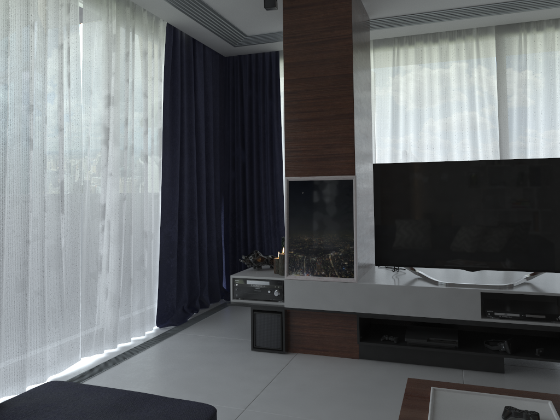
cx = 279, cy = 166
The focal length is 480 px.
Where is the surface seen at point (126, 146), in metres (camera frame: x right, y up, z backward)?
(-1.13, 0.15, -3.55)

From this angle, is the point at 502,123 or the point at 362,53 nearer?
the point at 362,53

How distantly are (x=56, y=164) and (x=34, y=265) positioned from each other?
0.61m

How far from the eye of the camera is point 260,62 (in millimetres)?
5014

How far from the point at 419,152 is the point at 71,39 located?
3068 mm

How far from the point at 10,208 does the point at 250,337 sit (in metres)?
1.94

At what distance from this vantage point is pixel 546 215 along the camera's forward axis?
2.98 m

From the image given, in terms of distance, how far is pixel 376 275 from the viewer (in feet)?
11.2

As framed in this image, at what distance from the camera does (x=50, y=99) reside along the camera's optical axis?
9.71ft

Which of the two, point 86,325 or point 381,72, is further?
point 381,72

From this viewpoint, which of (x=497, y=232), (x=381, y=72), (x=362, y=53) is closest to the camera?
(x=497, y=232)

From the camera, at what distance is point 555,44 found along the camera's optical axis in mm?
4214

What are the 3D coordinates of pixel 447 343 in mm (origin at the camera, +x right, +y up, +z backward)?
(1020, -1076, -2949)

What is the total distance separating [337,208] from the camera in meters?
3.24

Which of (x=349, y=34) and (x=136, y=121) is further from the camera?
(x=136, y=121)

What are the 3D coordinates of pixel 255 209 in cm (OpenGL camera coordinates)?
(-25, -44, -493)

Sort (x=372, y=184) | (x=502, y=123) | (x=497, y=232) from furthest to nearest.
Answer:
(x=502, y=123)
(x=372, y=184)
(x=497, y=232)

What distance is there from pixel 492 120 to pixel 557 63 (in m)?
0.71

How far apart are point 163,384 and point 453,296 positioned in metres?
1.80

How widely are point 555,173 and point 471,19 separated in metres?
1.73

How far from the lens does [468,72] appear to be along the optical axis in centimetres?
441

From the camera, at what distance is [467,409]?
1656 mm

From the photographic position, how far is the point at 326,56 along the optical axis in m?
3.33
